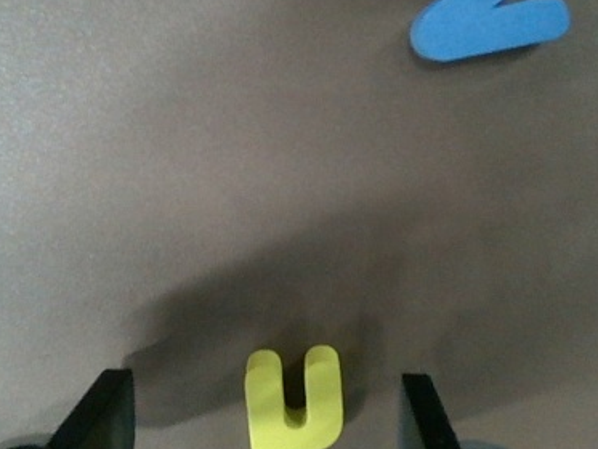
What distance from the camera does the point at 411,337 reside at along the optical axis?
15.6 centimetres

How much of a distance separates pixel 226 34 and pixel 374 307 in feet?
0.240

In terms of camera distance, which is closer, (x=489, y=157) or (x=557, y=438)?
(x=489, y=157)

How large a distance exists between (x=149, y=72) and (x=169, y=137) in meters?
0.015

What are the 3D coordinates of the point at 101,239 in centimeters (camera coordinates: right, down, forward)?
(-4.6, 0.3, 14.7)

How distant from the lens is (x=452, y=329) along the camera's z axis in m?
0.155

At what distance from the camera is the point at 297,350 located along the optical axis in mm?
157

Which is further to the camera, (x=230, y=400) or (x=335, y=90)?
(x=230, y=400)

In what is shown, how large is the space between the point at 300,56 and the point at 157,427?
3.91 inches

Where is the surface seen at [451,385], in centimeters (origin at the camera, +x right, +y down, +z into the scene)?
(3.9, 4.1, 16.0)

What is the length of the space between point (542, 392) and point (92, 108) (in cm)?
13.1

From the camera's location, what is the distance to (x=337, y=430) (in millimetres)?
155

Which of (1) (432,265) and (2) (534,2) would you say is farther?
(1) (432,265)

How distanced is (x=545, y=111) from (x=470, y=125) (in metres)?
0.018

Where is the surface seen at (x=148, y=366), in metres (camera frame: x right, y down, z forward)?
(-0.037, 0.035, 0.157)

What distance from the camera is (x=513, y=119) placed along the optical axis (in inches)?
5.52

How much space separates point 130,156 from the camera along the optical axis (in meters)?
0.142

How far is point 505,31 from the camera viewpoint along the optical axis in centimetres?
12.8

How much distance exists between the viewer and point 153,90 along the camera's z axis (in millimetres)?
137

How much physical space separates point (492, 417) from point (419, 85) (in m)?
0.088

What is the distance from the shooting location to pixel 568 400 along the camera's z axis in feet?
0.530
